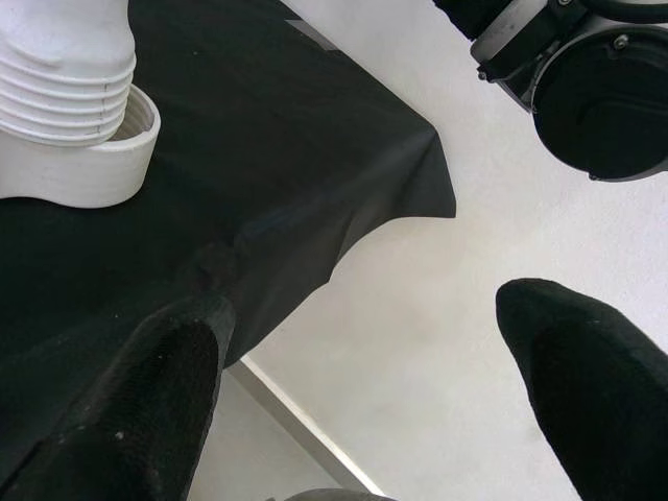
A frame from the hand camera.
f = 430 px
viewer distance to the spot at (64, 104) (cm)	18
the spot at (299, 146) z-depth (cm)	43
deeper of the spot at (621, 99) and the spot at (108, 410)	spot at (621, 99)
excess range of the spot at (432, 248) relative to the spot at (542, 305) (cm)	54
